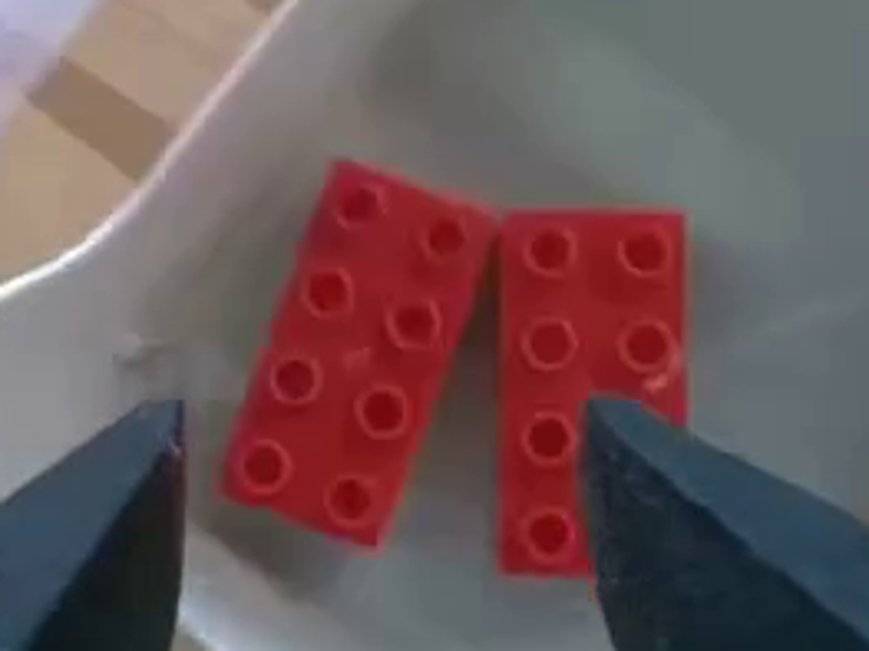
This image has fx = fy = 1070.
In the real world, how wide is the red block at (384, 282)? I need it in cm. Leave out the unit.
3.1

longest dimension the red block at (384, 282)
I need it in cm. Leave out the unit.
6.2

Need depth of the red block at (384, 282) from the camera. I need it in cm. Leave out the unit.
18.9

